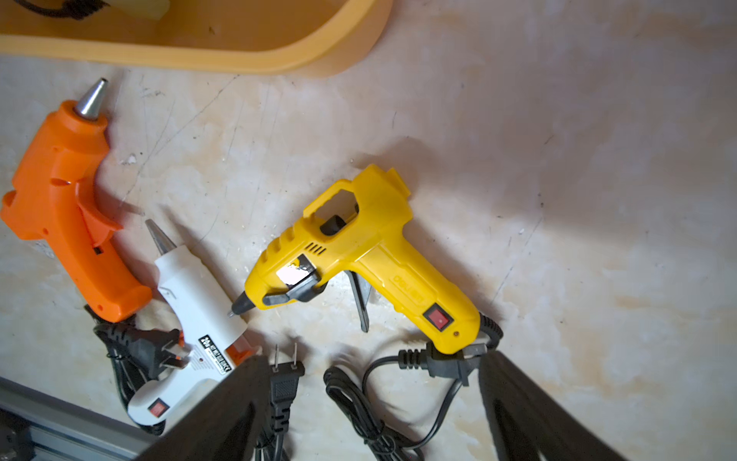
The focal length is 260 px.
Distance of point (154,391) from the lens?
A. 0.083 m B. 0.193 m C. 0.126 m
B.
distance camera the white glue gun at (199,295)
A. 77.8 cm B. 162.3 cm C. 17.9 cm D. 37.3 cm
C.
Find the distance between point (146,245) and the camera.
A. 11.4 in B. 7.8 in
B.
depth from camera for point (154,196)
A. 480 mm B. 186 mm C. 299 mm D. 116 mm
B.
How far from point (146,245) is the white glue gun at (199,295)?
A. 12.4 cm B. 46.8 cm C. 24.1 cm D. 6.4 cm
D.
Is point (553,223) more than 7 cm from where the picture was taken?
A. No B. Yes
B.
